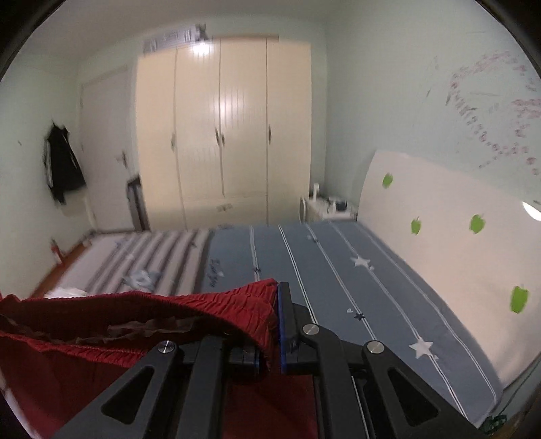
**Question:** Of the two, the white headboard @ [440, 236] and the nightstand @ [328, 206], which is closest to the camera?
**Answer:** The white headboard.

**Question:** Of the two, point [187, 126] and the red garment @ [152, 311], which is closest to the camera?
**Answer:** The red garment @ [152, 311].

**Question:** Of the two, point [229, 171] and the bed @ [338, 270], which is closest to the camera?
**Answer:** The bed @ [338, 270].

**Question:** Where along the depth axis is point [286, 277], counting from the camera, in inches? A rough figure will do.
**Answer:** 34 in.

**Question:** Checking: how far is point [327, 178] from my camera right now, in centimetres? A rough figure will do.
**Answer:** 218 cm.

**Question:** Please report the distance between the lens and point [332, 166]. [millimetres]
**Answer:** 2040 mm.

